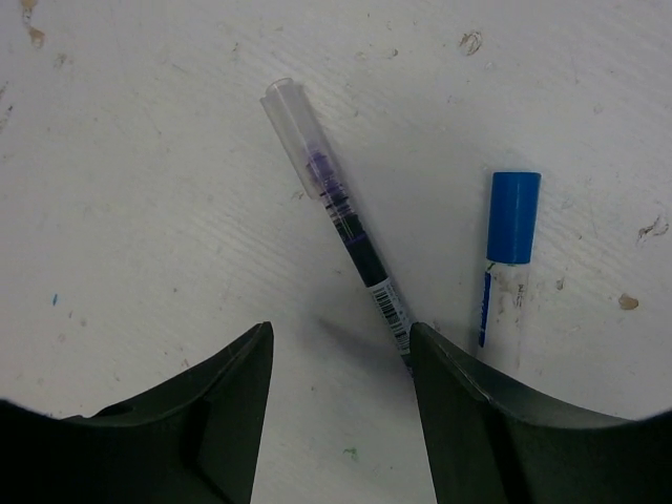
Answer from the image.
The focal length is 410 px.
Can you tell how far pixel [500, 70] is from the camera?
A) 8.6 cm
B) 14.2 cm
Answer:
B
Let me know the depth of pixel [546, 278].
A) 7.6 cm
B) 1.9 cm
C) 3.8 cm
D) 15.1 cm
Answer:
D
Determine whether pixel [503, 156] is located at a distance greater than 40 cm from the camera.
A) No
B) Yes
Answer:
A
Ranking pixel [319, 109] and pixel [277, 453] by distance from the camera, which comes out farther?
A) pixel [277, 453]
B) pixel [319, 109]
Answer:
A
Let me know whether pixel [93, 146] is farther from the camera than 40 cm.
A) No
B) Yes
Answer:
A
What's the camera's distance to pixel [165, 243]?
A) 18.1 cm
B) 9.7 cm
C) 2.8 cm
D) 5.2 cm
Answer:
A
